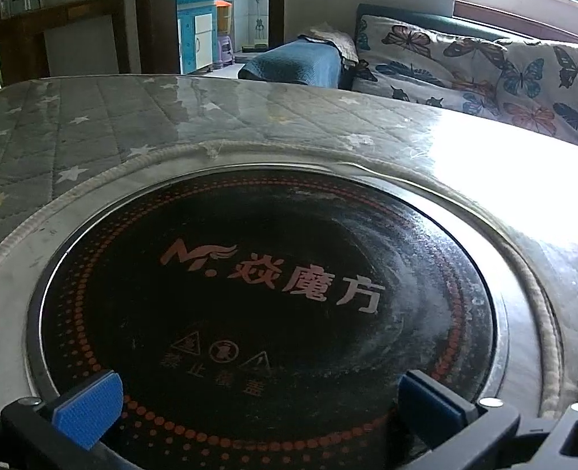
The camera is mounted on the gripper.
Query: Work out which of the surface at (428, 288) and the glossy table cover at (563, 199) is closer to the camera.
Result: The surface at (428, 288) is closer.
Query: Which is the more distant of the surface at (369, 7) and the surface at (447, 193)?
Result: The surface at (369, 7), by depth.
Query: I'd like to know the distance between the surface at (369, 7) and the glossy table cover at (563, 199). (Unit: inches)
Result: Roughly 64.9in.
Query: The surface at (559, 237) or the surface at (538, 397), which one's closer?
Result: Looks like the surface at (538, 397).
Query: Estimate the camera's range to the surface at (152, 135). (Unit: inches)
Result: It's 13.5in away.
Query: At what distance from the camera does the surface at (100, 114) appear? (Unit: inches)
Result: Roughly 15.6in from the viewpoint.
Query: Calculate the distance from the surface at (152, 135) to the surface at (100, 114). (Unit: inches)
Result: It comes to 4.0in.
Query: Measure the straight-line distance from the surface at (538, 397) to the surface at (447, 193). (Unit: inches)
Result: Close to 6.4in.
